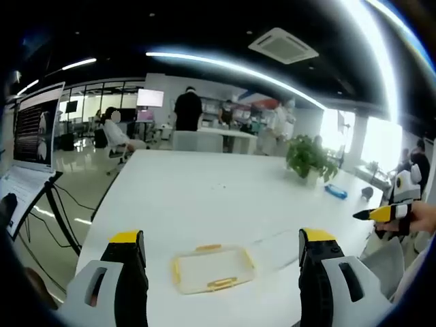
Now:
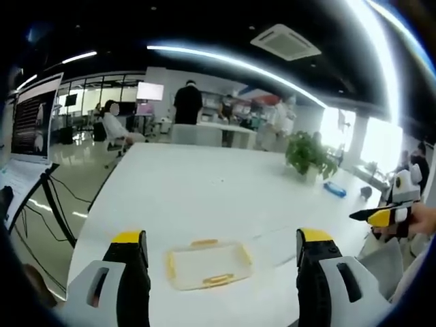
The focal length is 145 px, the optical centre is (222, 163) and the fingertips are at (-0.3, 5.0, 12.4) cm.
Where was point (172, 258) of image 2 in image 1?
[178, 264]
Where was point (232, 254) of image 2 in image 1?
[235, 258]
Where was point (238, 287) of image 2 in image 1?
[241, 290]
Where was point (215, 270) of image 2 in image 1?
[219, 274]
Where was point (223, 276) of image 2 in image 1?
[226, 280]
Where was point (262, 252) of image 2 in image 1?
[264, 255]
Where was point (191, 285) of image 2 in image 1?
[196, 288]
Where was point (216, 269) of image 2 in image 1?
[219, 273]
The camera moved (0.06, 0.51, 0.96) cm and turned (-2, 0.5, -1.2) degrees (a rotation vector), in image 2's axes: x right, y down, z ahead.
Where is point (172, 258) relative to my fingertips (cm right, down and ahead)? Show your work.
Match in image 1: (178, 264)
Lens distortion: too large to triangulate
Depth ≈ 24.9 cm
Right of the camera ≈ -10.6 cm
Down from the camera ≈ 20.4 cm
From the fingertips = (right, down, depth) − fingertips = (-10.6, 20.4, 24.9) − (-0.3, 5.0, 12.4) = (-10.3, 15.4, 12.5) cm
Is that point where the fingertips would close? no
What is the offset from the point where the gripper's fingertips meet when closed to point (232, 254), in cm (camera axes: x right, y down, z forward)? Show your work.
Match in image 1: (235, 258)
Lens distortion: too large to triangulate
Depth ≈ 29.0 cm
Right of the camera ≈ 2.5 cm
Down from the camera ≈ 21.3 cm
From the fingertips = (right, down, depth) − fingertips = (2.5, 21.3, 29.0) − (-0.3, 5.0, 12.4) = (2.8, 16.3, 16.6) cm
Is that point where the fingertips would close? no
